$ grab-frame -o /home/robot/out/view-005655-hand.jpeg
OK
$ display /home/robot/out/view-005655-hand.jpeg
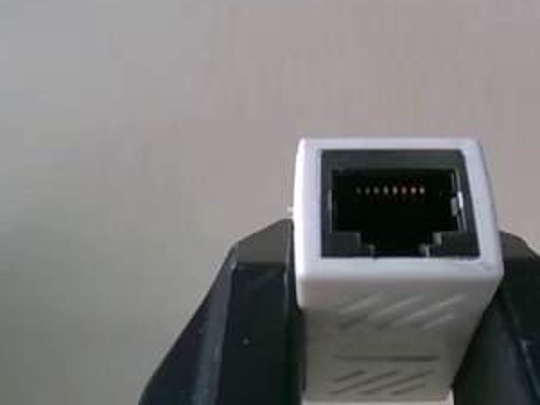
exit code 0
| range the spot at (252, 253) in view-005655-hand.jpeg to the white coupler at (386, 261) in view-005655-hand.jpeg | 16 mm |
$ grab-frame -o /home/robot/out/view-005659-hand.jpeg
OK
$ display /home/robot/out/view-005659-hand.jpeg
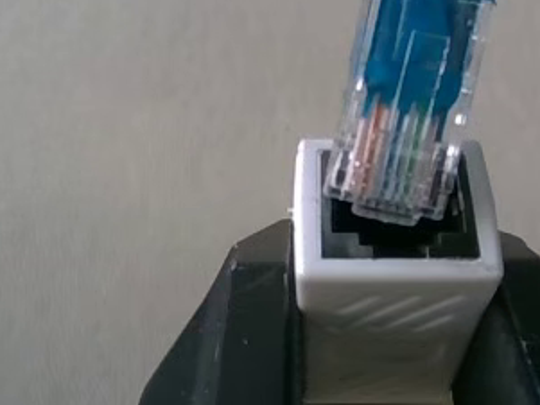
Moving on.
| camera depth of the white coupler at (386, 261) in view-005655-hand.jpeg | 71 mm |
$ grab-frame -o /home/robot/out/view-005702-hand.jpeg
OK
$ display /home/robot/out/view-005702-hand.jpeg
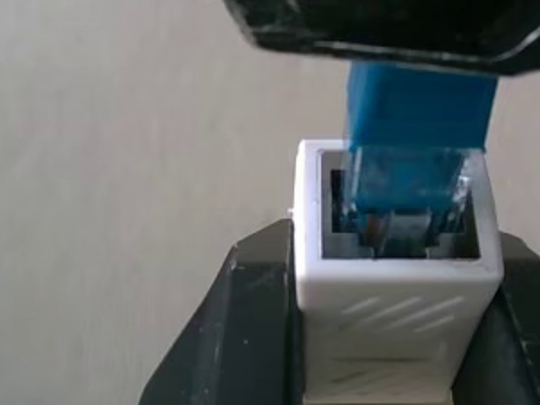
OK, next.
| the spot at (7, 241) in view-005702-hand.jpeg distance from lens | 106 mm |
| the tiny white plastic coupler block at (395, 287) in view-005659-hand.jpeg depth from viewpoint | 71 mm |
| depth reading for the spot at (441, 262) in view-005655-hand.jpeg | 70 mm |
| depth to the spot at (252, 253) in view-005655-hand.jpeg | 80 mm |
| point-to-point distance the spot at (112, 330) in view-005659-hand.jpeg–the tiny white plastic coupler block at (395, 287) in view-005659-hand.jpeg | 48 mm |
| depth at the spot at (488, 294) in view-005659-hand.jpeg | 71 mm |
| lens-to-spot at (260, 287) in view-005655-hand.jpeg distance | 74 mm |
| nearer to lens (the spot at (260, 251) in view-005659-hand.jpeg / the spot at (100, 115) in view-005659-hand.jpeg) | The spot at (260, 251) in view-005659-hand.jpeg |
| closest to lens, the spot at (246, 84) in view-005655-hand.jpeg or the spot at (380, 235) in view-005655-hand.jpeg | The spot at (380, 235) in view-005655-hand.jpeg |
